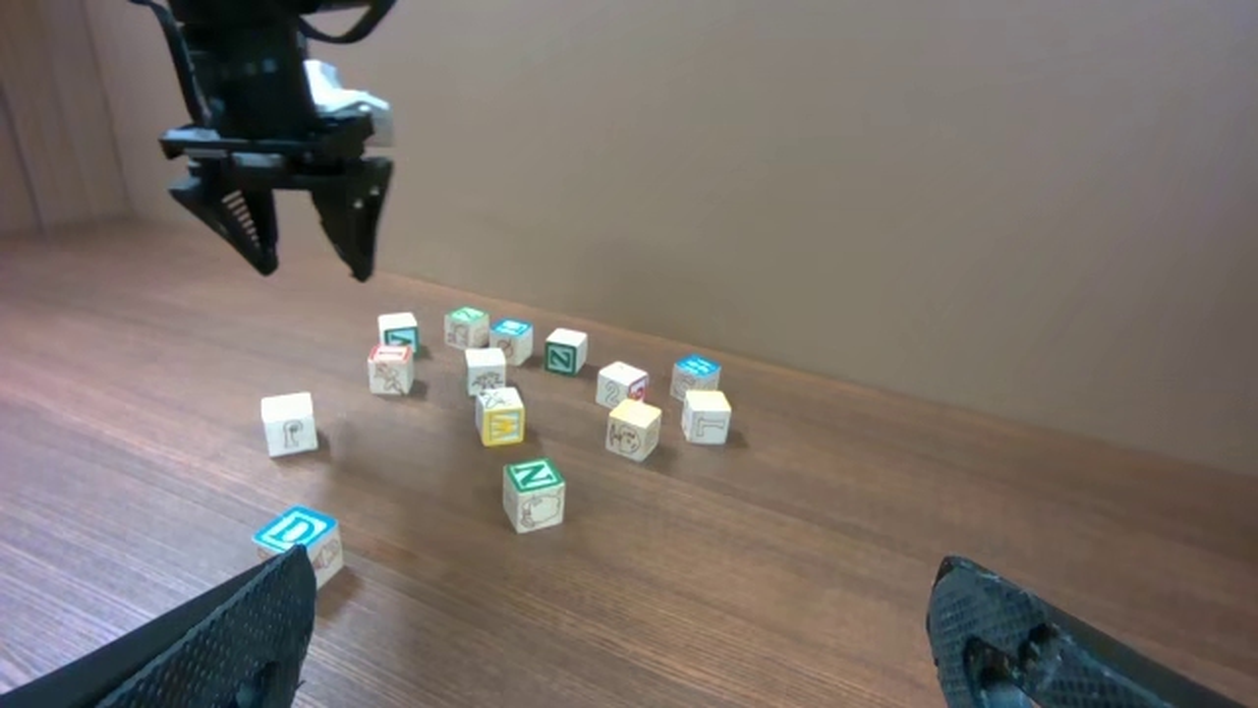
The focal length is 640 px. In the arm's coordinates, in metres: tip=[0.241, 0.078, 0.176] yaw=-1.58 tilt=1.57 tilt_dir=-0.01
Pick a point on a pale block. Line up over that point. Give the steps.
Pale block: at (303, 528)
Going straight down, the gripper lands: below the picture
Error right in the picture ≈ -0.149 m
Error up in the picture ≈ 0.183 m
Picture right, in the arm's axes = (cos(yaw), sin(yaw)) = (cos(-1.58), sin(-1.58)) = (-0.009, -1.000)
Picture up, in the arm's axes = (-sin(yaw), cos(yaw)) = (1.000, -0.009)
Move = error right × picture right + error up × picture up = -0.149 × (-0.009, -1.000) + 0.183 × (1.000, -0.009) = (0.184, 0.147) m
Target = tip + move = (0.241, 0.078) + (0.184, 0.147) = (0.425, 0.225) m
Distance to move = √(0.184² + 0.147²) = 0.236 m
Lined up before the move (within 0.02 m)? 0.236 ≥ 0.02, so no
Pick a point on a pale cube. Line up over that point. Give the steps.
Pale cube: at (500, 406)
Going straight down, the gripper lands: below the picture
Error right in the picture ≈ -0.075 m
Error up in the picture ≈ 0.322 m
Picture right, in the arm's axes = (cos(yaw), sin(yaw)) = (cos(-1.58), sin(-1.58)) = (-0.009, -1.000)
Picture up, in the arm's axes = (-sin(yaw), cos(yaw)) = (1.000, -0.009)
Move = error right × picture right + error up × picture up = -0.075 × (-0.009, -1.000) + 0.322 × (1.000, -0.009) = (0.323, 0.072) m
Target = tip + move = (0.241, 0.078) + (0.323, 0.072) = (0.564, 0.150) m
Distance to move = √(0.323² + 0.072²) = 0.331 m
Lined up before the move (within 0.02 m)? 0.331 ≥ 0.02, so no
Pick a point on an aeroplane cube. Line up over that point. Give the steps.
Aeroplane cube: at (535, 484)
Going straight down, the gripper lands: below the picture
Error right in the picture ≈ -0.038 m
Error up in the picture ≈ 0.235 m
Picture right, in the arm's axes = (cos(yaw), sin(yaw)) = (cos(-1.58), sin(-1.58)) = (-0.009, -1.000)
Picture up, in the arm's axes = (-sin(yaw), cos(yaw)) = (1.000, -0.009)
Move = error right × picture right + error up × picture up = -0.038 × (-0.009, -1.000) + 0.235 × (1.000, -0.009) = (0.235, 0.036) m
Target = tip + move = (0.241, 0.078) + (0.235, 0.036) = (0.476, 0.114) m
Distance to move = √(0.235² + 0.036²) = 0.238 m
Lined up before the move (within 0.02 m)? 0.238 ≥ 0.02, so no
